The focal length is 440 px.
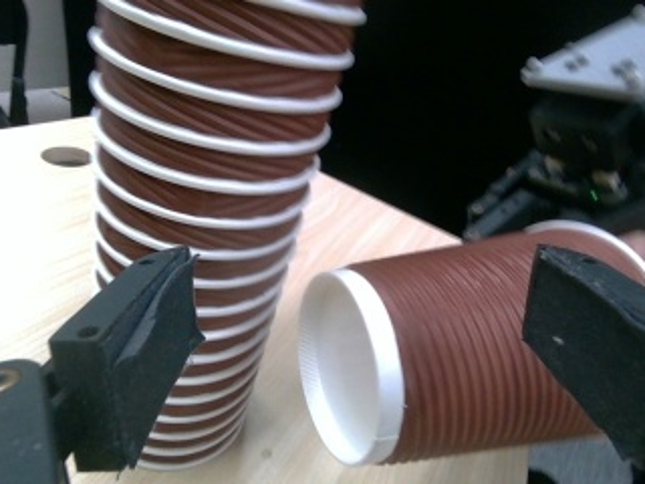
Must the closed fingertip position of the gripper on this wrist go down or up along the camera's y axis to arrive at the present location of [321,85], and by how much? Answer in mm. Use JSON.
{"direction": "up", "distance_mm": 61}

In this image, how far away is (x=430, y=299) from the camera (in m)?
0.139

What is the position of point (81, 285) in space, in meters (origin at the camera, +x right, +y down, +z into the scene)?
(-0.182, 0.033, 0.327)

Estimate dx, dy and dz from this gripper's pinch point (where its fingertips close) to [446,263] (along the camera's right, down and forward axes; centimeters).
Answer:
(3.4, 0.0, 3.9)

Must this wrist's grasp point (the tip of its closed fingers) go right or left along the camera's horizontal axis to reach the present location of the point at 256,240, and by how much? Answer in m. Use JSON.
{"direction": "left", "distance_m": 0.034}

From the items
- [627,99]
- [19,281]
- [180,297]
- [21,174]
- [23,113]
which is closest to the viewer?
[180,297]

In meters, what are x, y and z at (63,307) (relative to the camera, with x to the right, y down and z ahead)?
(-0.183, 0.046, 0.306)

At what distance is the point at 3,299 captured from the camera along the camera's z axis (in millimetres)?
296

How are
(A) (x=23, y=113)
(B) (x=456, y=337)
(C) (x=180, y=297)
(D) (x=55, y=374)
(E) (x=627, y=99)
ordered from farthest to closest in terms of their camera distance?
(A) (x=23, y=113), (E) (x=627, y=99), (B) (x=456, y=337), (C) (x=180, y=297), (D) (x=55, y=374)

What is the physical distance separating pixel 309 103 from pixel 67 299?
10.20 inches

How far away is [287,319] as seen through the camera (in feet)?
1.181

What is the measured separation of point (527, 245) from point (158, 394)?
0.134 meters

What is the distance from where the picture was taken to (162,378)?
0.270ft

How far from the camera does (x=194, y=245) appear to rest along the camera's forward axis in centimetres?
15.9

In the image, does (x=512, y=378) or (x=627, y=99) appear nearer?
(x=512, y=378)

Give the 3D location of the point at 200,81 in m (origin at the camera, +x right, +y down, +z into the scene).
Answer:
(-0.036, -0.048, 0.130)

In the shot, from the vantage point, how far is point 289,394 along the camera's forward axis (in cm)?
29.9

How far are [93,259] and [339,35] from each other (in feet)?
0.975

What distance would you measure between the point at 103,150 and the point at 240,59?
0.204ft

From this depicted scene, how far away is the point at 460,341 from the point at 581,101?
0.140m

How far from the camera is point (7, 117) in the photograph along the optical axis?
1.023 metres

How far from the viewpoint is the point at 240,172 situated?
14.8 centimetres

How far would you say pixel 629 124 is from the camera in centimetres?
19.0

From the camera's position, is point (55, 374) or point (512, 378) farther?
point (512, 378)

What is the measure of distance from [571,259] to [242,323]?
0.466 ft

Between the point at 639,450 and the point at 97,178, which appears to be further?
the point at 97,178

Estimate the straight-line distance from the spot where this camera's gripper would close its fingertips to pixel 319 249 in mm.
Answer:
349
